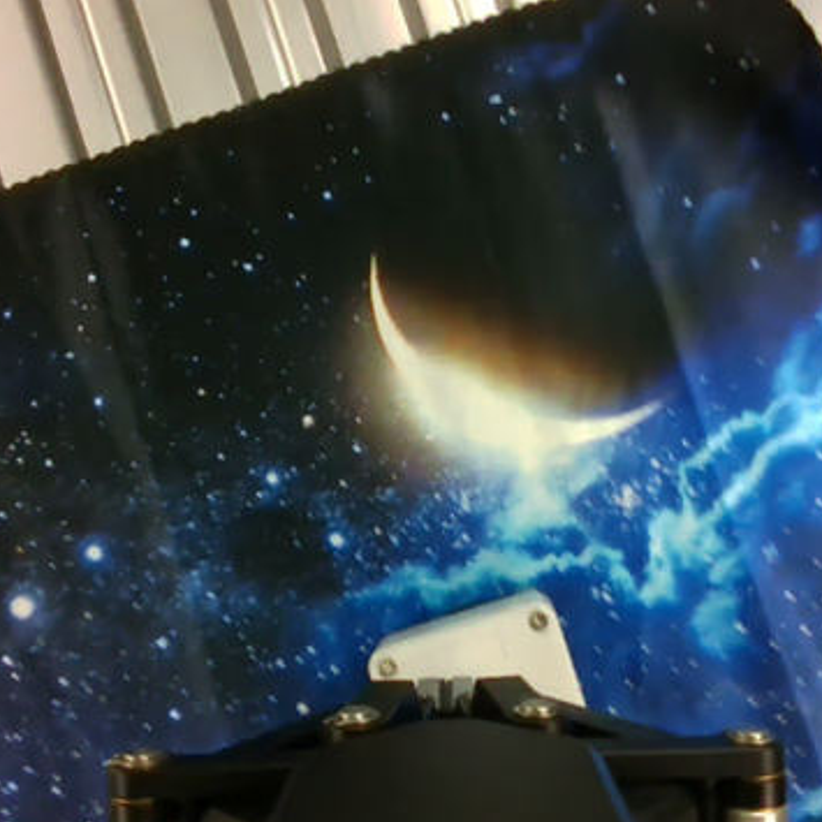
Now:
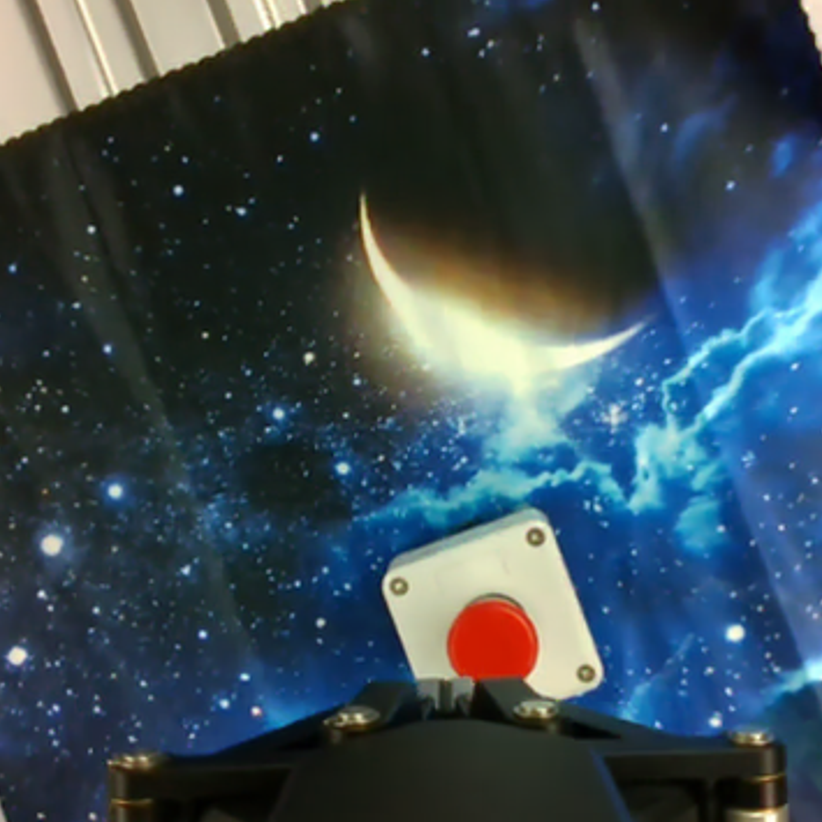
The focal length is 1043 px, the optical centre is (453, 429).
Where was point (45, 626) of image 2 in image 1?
[7, 695]
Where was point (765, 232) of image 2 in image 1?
[790, 313]
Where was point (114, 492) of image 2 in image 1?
[92, 553]
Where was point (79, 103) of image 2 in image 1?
[90, 151]
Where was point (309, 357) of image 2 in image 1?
[307, 420]
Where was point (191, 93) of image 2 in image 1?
[203, 146]
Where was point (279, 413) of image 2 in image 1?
[272, 477]
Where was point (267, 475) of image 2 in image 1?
[255, 543]
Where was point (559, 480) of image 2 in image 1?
[566, 564]
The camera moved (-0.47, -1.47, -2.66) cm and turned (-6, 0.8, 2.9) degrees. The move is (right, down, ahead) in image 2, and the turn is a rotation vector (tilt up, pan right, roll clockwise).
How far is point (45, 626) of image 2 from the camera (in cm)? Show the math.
Match in image 1: (7, 695)
Lens distortion: small
Without the rotation = (7, 695) rotated by (6, -0.8, -2.9) degrees = (11, 605)
Disparity in x = 11 − 45 = -34 px
Pixels from centre = 11 − 453 = -442 px
Depth = (focal length × move right − pixels from centre × move ahead) / disparity = (1043 × (-0.47) − (-442) × (-2.66)) / (-34) = (-490.21 − 1175.72) / (-34) = -1665.93 / (-34) = 49.0 cm
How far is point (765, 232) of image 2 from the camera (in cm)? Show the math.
Match in image 1: (790, 313)
Lens distortion: small
Without the rotation = (790, 313) rotated by (6, -0.8, -2.9) degrees = (771, 185)
Disparity in y = 185 − 232 = -47 px
Pixels from centre = 185 − 429 = -244 px
Depth = (focal length × move down − pixels from centre × move ahead) / disparity = (1043 × (-1.47) − (-244) × (-2.66)) / (-47) = (-1533.21 − 649.04) / (-47) = -2182.25 / (-47) = 46.4 cm
